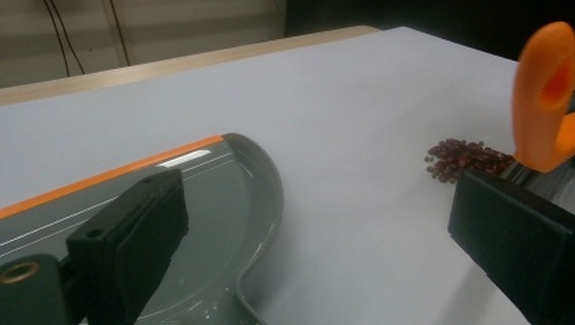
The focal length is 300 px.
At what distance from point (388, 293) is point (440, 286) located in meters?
0.033

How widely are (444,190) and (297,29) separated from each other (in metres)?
1.445

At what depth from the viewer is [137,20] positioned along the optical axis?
48.65 inches

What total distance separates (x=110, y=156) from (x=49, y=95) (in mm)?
176

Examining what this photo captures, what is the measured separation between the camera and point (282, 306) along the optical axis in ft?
0.521

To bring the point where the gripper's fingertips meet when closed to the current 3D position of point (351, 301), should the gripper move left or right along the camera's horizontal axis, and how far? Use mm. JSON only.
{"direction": "right", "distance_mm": 26}

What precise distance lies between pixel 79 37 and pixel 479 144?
1.379 metres

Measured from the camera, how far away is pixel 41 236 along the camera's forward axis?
0.175 metres

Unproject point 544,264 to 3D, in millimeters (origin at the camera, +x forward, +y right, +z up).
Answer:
(62, 54, -22)

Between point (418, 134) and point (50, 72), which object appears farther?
point (50, 72)

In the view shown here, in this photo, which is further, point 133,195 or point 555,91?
point 555,91

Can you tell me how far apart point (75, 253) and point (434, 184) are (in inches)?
9.78

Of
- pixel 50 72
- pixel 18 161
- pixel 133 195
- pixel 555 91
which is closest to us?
pixel 133 195

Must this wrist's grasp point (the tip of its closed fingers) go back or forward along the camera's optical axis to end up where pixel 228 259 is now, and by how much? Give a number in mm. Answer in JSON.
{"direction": "forward", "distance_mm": 64}

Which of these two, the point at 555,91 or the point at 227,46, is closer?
the point at 555,91

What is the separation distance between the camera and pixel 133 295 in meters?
0.067

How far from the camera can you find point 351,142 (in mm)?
283

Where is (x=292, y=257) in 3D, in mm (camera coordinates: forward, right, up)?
(182, 3, -59)

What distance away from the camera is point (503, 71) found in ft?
1.541

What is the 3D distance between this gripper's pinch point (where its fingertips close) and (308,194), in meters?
0.114

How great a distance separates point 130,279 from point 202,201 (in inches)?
5.76

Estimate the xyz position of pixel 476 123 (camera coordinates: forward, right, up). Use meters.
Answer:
(0.328, 0.212, 0.044)

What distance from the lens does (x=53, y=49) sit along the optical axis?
42.50 inches

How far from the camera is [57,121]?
0.895 ft

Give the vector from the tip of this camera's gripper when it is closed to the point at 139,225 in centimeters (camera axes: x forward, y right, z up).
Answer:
(-4.4, -4.5, -0.7)

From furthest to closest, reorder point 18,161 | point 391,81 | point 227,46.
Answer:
point 227,46 > point 391,81 > point 18,161

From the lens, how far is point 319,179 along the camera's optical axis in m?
0.239
